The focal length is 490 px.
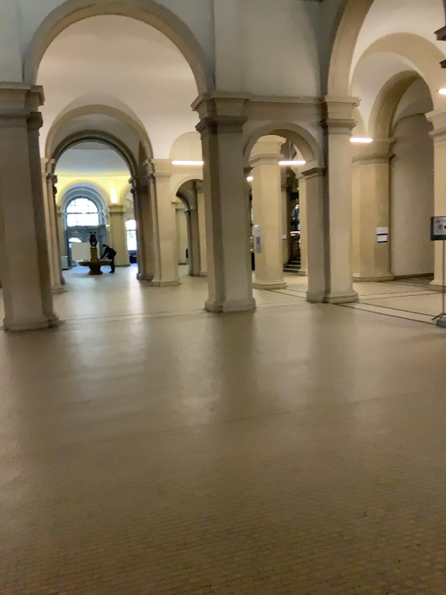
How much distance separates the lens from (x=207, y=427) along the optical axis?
13.4 feet

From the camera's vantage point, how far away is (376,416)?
4152mm

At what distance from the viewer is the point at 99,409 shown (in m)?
4.58

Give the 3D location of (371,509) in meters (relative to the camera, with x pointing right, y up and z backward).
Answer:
(0.84, -1.23, -2.78)

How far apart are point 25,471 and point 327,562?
2.13m

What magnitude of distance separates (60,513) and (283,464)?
1451 mm

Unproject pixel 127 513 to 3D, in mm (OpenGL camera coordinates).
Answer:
(-540, -1276, -2826)

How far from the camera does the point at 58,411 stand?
4555mm

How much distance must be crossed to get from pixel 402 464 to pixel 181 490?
4.83ft

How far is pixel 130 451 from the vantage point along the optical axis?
12.0 ft

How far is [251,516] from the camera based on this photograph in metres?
2.76

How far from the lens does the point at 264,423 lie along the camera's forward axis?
13.5 ft

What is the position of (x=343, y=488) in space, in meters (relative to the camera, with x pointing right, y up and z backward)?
(0.75, -1.21, -3.02)

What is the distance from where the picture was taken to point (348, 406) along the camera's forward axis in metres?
4.40

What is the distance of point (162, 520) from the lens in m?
2.75
